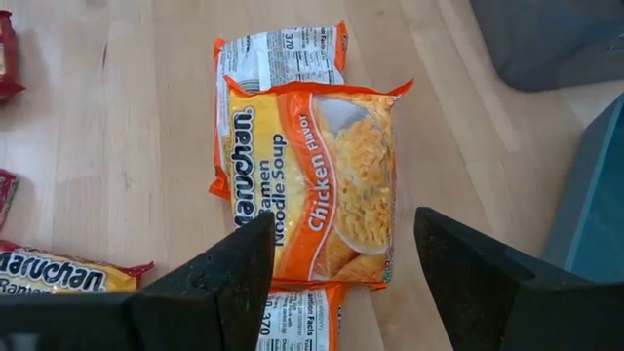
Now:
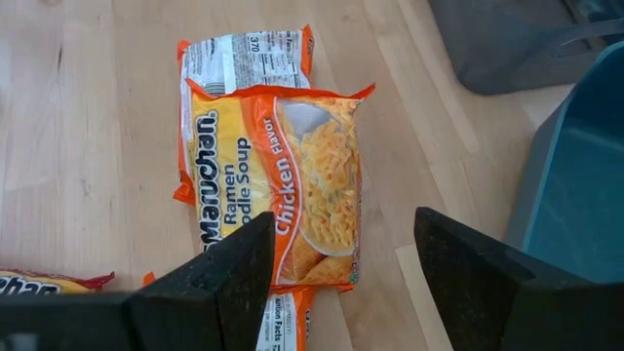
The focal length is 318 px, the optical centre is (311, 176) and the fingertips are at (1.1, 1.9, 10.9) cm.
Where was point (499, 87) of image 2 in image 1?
[543, 83]
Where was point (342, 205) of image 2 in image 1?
[377, 202]
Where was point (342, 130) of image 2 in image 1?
[379, 126]
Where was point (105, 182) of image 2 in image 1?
[145, 176]
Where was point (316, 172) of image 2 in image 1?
[351, 168]
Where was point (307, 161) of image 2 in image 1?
[342, 157]
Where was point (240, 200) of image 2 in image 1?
[274, 195]
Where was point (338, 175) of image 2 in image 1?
[373, 172]
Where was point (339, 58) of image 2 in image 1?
[374, 53]
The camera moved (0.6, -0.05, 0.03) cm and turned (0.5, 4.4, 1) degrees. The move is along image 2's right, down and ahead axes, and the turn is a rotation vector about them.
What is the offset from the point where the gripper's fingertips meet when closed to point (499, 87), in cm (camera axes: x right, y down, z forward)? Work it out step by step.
In image 1: (543, 83)
Lens distortion: small
Corrected for the turn = (543, 83) rotated by (-0.5, -4.4, -1) degrees = (505, 87)
Disparity in x = 505 − 499 = 6 px, too small to triangulate
Depth by eye ≈ 25.4 cm
Right of the camera ≈ 15.2 cm
Down from the camera ≈ -7.2 cm
From the fingertips = (right, down, depth) − fingertips = (15.2, -7.2, 25.4) − (1.1, 1.9, 10.9) = (14.1, -9.1, 14.5) cm
Between the fingers? no
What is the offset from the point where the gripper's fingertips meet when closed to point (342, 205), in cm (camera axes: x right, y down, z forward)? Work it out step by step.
In image 1: (377, 202)
Lens distortion: small
Corrected for the turn = (377, 202) rotated by (-0.5, -4.4, -1) degrees = (352, 204)
Disparity in x = 352 − 342 = 10 px
Pixels from centre = 352 − 311 = 41 px
Depth = (focal length × move right − pixels from centre × move ahead) / disparity = (318 × 0.6 − 41 × 0.03) / 10 = (190.8 − 1.23) / 10 = 189.57 / 10 = 19.0 cm
Right of the camera = (x − centre x) × depth / focal length = (342 − 311) × 19.0 / 318 = 1.9 cm
Down from the camera = (y − centre y) × depth / focal length = (205 − 176) × 19.0 / 318 = 1.7 cm
From the fingertips = (right, down, depth) − fingertips = (1.9, 1.7, 19.0) − (1.1, 1.9, 10.9) = (0.8, -0.2, 8.1) cm
Between the fingers? no
